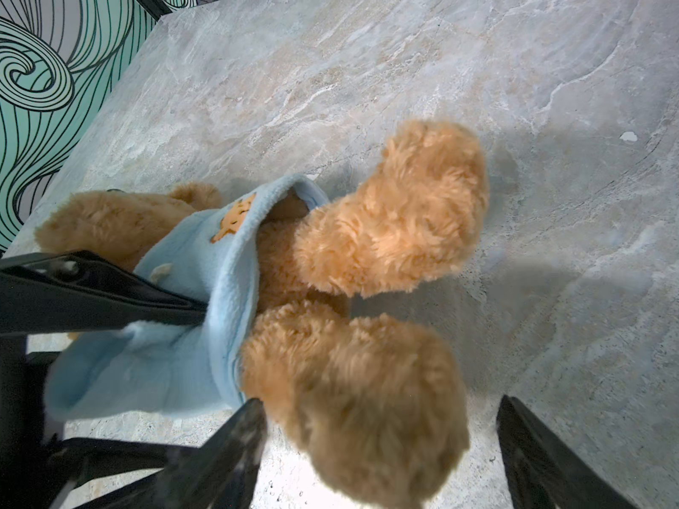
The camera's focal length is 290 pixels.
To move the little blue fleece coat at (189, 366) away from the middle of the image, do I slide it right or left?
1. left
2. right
1
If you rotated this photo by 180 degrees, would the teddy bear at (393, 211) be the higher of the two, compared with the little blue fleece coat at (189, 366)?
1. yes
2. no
2
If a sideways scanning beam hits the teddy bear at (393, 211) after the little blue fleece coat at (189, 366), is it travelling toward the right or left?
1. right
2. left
1
